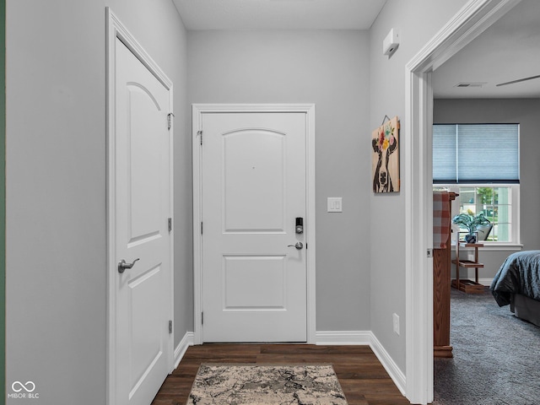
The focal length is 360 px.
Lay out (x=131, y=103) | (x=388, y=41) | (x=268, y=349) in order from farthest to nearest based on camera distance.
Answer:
1. (x=268, y=349)
2. (x=388, y=41)
3. (x=131, y=103)

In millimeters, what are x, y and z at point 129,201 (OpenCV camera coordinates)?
(-714, -6, 1839)

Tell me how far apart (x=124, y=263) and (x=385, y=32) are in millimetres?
2415

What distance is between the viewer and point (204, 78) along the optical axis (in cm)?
312

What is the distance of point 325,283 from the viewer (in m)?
3.13

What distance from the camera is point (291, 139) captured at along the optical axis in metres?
3.12

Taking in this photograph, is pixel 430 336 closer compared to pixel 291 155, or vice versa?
pixel 430 336

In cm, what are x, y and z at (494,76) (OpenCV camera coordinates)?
(270, -151, 434)

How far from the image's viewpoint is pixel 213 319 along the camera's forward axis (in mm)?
3117

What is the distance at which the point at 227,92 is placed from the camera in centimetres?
312

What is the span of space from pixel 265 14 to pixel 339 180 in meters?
1.47

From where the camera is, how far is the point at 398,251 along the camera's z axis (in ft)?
7.95

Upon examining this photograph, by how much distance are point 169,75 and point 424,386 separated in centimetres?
263

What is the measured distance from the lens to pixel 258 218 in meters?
3.12

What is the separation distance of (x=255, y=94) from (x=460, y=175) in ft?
12.5

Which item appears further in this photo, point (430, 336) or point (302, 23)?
point (302, 23)

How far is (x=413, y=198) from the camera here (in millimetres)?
2195

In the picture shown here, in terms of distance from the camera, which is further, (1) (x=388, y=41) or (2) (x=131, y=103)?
(1) (x=388, y=41)

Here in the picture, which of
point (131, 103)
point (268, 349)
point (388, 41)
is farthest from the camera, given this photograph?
point (268, 349)

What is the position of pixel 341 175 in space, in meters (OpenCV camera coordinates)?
(0.62, -0.24, 3.13)

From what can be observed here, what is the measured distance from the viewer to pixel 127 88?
72.2 inches

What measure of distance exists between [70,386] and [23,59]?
109 cm

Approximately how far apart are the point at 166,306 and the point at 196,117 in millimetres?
1579
